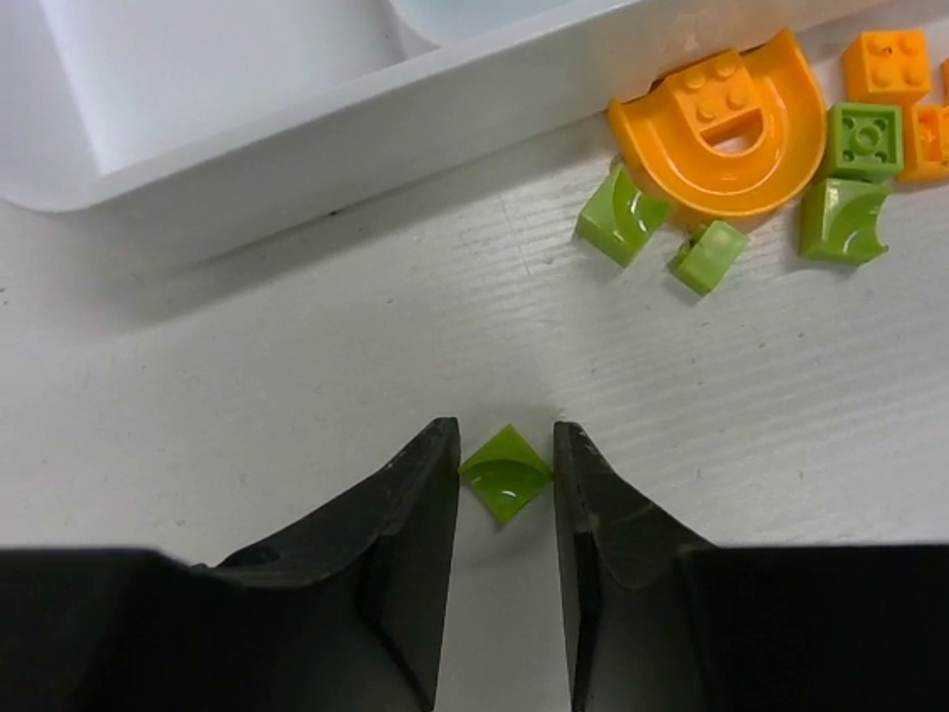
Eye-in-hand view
**With the gripper at the image centre, which of its sides is less likely to bump the small green brick seen at column 618, row 221, right or left?**
Left

**For the small green brick seen at column 618, row 221 to come early in a sideways sweep across the picture, which side should the sweep start on, right or left?**
Right

